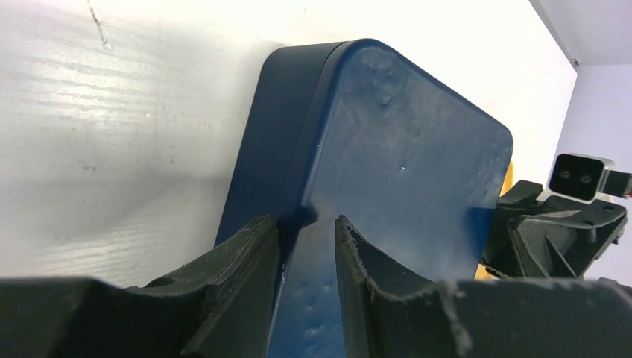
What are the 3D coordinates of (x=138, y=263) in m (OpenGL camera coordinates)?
(-0.090, -0.042, -0.165)

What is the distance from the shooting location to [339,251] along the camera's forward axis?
0.380 feet

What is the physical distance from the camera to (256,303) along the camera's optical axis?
10.2 centimetres

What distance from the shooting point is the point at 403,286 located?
0.231ft

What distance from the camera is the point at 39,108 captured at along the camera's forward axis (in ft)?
0.410

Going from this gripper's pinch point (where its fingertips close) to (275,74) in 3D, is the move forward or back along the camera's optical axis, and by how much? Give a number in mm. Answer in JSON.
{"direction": "forward", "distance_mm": 25}

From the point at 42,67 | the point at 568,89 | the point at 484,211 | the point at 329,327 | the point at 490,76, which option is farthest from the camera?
the point at 568,89

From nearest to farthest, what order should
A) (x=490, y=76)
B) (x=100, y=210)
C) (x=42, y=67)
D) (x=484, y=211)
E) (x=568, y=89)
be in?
(x=42, y=67) → (x=100, y=210) → (x=484, y=211) → (x=490, y=76) → (x=568, y=89)

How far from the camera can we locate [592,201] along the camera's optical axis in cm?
30.7

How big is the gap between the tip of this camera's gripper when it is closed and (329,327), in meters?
0.064

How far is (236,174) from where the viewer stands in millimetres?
185

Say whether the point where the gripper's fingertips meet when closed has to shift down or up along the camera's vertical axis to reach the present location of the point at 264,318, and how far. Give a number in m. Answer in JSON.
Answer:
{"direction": "down", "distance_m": 0.032}

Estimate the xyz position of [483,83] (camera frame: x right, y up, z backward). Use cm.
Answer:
(20.8, 12.3, -39.4)

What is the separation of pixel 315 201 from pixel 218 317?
3.28 inches

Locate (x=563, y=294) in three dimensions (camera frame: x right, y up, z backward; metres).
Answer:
(0.025, -0.011, -0.032)

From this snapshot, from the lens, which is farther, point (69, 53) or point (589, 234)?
point (589, 234)

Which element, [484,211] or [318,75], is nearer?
[318,75]

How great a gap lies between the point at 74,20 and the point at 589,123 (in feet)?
3.153

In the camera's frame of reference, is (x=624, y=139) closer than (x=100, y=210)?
No

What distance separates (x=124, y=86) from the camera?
0.467ft

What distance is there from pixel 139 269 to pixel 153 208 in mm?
33

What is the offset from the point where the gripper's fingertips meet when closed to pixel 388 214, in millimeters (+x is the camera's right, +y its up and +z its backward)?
(46, 0, -27)

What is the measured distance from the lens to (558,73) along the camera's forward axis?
610mm

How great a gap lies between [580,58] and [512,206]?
0.670m

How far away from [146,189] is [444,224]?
180mm

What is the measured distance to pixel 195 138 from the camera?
0.558ft

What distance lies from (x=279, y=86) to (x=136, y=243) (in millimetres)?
108
